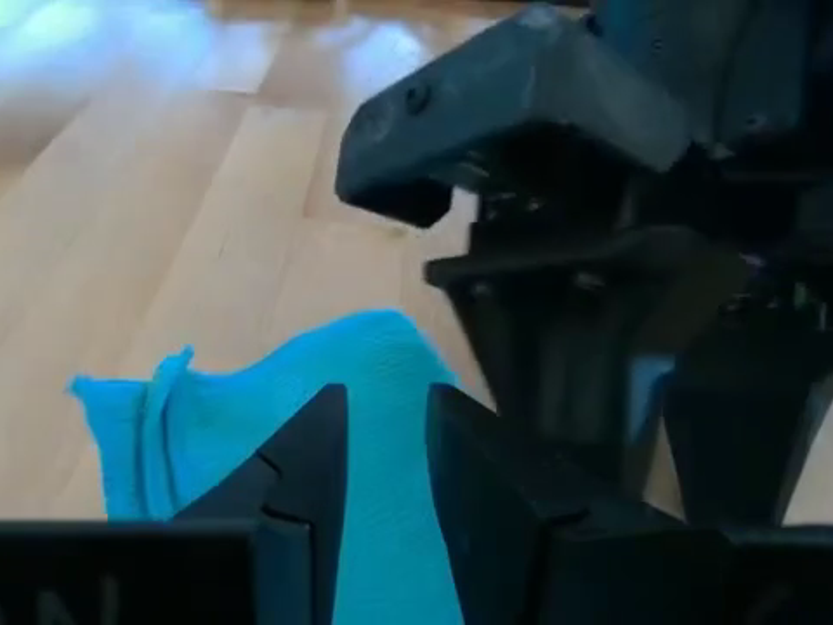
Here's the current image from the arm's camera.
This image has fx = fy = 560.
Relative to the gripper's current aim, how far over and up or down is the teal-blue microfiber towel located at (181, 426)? The planar move that aligns the end effector with the teal-blue microfiber towel is 0.057 meters left and 0.035 meters down.
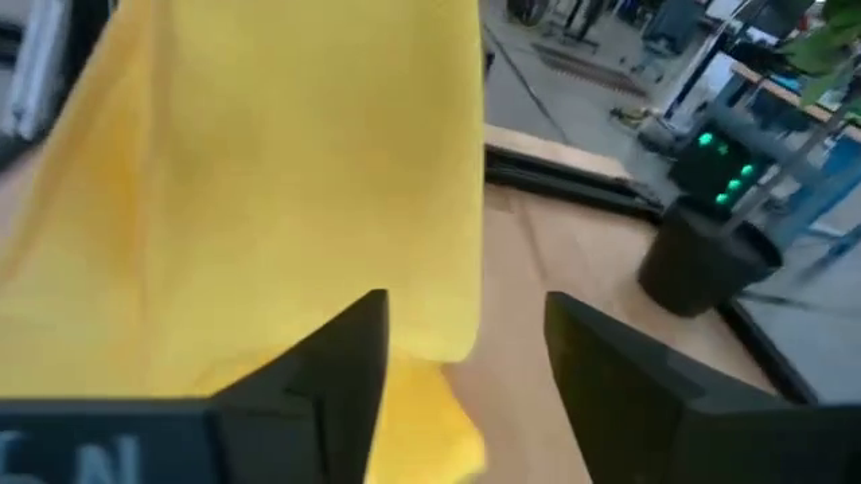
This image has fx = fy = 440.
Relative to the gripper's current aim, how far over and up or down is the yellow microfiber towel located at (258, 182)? The planar move that aligns the end effector with the yellow microfiber towel is 0.082 meters left and 0.015 meters up.
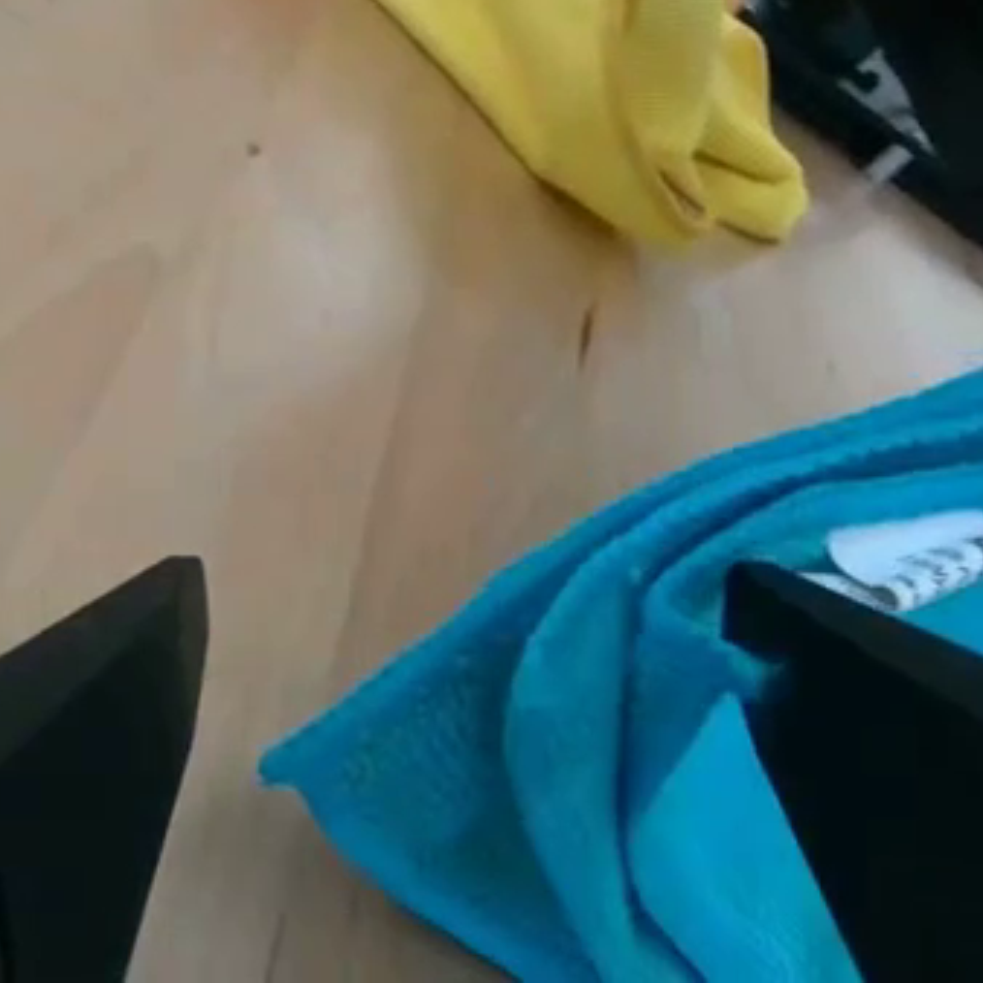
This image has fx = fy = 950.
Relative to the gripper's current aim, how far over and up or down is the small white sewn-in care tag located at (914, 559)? The planar move that aligns the end effector with the small white sewn-in care tag located at (914, 559) is 0.053 meters right and 0.007 meters up.
